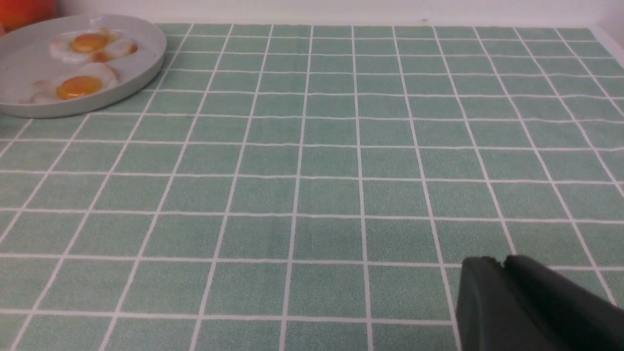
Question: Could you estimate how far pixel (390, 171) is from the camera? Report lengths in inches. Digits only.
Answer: 14

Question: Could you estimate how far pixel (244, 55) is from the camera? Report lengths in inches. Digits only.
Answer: 19

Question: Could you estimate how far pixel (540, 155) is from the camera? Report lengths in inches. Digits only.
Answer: 14

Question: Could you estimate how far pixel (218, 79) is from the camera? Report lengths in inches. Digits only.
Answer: 18

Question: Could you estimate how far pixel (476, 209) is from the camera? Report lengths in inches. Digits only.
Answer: 13

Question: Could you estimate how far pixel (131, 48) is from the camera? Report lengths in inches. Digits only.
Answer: 19

